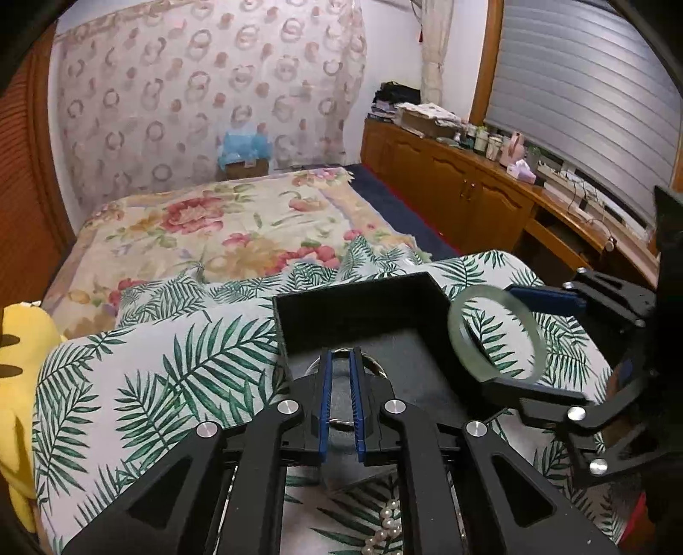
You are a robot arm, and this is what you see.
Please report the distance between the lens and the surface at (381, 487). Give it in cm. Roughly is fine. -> The surface at (381, 487) sits about 14 centimetres away.
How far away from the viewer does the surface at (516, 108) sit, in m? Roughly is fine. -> The depth is 1.12 metres.
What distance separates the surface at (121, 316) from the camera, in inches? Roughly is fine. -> About 19 inches.
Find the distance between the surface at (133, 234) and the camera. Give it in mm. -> Its depth is about 742 millimetres.
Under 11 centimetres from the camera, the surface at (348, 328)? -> nope
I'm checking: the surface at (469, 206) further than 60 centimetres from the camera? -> yep
